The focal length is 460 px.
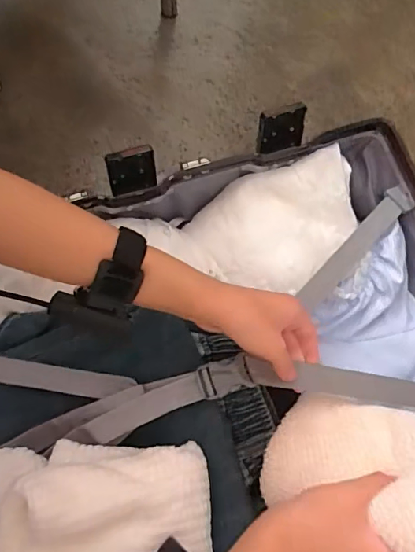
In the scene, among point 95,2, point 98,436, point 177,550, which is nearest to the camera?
point 177,550

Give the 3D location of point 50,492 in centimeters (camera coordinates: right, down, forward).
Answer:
(-12.1, 16.7, 35.2)

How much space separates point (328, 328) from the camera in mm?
531

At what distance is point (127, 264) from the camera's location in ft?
1.116

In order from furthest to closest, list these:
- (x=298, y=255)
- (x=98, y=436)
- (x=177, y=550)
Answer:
(x=298, y=255) > (x=98, y=436) > (x=177, y=550)

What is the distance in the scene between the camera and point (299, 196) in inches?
20.79

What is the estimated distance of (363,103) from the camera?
0.691 m

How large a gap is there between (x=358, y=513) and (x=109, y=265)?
253mm

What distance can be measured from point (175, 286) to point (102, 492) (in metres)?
0.176

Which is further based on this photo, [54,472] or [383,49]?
[383,49]

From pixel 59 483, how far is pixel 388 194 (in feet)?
1.481

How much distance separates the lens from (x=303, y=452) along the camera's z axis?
1.383ft

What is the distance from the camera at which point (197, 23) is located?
68.6 centimetres

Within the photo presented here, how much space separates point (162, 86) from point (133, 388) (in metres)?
0.437

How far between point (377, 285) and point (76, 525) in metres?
0.386

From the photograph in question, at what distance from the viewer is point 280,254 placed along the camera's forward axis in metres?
0.517

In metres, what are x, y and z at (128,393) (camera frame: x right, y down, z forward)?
(-0.076, 0.112, 0.440)

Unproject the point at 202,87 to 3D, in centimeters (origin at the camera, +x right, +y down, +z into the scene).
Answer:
(-0.8, -27.3, 66.3)

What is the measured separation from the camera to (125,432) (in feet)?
1.410

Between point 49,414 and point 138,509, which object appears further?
point 49,414

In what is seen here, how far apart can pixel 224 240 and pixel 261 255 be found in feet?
0.153

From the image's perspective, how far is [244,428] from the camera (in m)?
0.481

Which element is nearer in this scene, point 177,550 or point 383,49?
point 177,550
